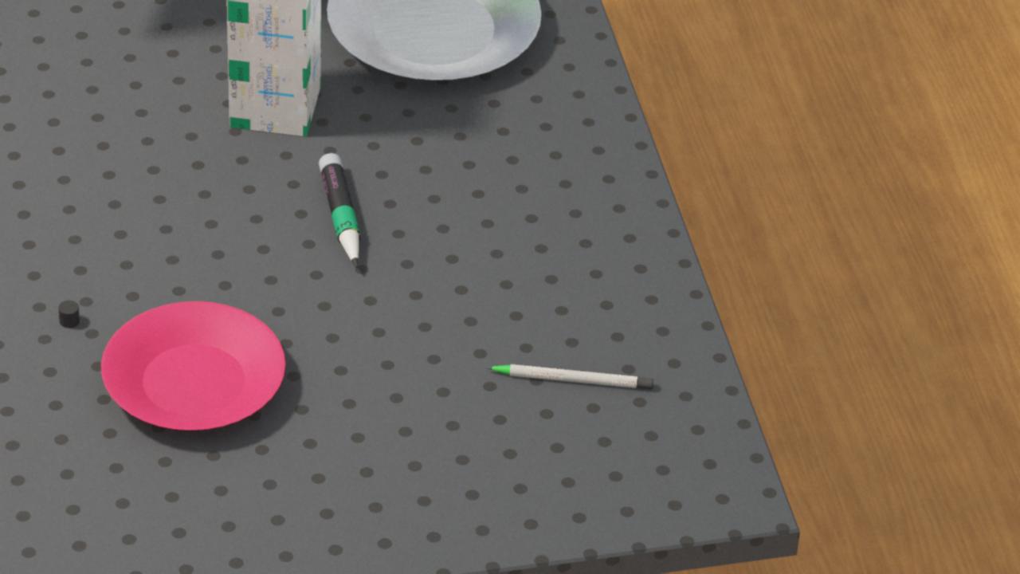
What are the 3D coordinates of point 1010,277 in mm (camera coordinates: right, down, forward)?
(551, -11, 3743)

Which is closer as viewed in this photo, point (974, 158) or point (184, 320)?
point (184, 320)

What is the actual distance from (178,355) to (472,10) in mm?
499

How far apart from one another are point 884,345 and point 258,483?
1236mm

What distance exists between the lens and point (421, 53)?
9.680 feet

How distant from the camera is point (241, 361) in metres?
2.662

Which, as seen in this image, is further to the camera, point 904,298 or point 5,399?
point 904,298

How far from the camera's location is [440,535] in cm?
254.3

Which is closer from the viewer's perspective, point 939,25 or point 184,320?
point 184,320

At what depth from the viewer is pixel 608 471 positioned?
8.525ft

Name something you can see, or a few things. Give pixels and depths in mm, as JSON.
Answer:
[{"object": "plate", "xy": [193, 365], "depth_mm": 2658}, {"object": "marker", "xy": [340, 205], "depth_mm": 2780}]

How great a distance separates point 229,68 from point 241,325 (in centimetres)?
26.3

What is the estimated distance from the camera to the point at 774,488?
259.2 cm

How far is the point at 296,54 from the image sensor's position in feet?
9.217

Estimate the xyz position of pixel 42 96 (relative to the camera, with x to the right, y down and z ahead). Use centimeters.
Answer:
(-39.7, -16.2, 289.4)

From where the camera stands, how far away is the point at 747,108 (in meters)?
3.936

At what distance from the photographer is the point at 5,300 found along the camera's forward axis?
106.68 inches

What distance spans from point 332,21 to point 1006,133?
1.212 meters
